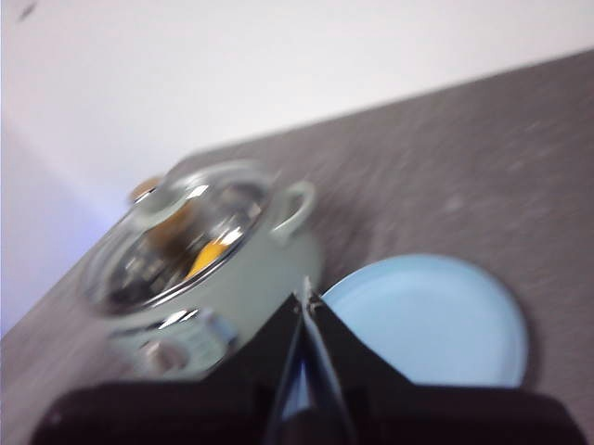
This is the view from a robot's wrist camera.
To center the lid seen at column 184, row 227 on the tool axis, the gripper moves 0.157 m to the left and 0.135 m down.
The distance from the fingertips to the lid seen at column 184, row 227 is 0.447 m.
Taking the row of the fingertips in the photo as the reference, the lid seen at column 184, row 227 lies above it.
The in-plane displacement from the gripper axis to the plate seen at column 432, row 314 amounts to 0.117 m to the right and 0.145 m down.
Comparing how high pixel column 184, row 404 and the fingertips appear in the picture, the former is lower.
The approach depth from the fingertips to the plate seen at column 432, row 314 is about 0.209 m.
